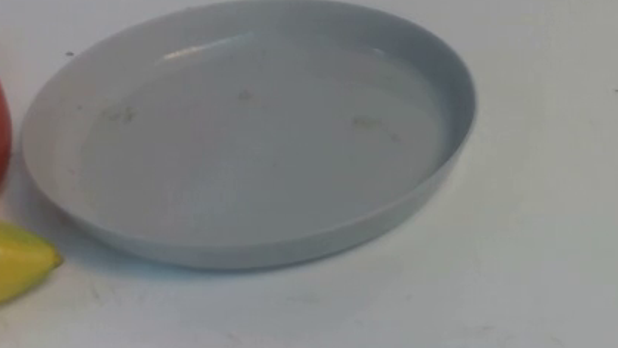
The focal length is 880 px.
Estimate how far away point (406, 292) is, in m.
0.312
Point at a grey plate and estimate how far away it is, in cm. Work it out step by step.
Location: (250, 136)
Edges: (24, 163), (475, 107)
Size in pixels = √((475 - 24)² + (163 - 107)²) = 454 px
Real size ≈ 18.1 cm
Distance from the camera = focal length × real size / size in pixels = 880 × 18.1 / 454 = 35.1 cm
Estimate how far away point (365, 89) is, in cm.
40.4
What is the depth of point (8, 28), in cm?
45.0
